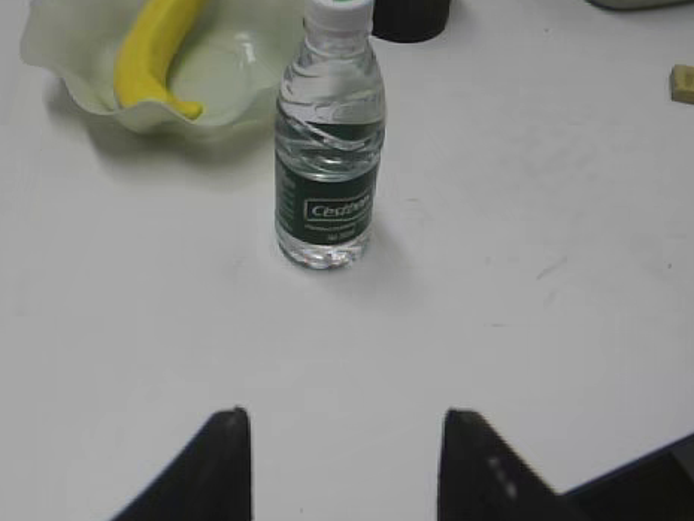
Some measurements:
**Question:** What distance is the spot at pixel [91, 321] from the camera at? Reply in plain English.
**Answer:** It's about 41.3cm away.

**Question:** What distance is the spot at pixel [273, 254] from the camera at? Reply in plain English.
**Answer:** It's about 45.3cm away.

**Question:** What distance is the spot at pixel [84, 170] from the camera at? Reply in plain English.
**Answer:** It's about 48.9cm away.

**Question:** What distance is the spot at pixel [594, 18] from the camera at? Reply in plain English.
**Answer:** It's about 64.2cm away.

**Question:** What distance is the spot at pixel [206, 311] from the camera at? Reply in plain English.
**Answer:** It's about 42.3cm away.

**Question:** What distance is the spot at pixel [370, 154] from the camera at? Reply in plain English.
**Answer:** It's about 38.2cm away.

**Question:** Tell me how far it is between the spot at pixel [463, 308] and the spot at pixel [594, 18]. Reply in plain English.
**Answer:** Roughly 34.4cm in a straight line.

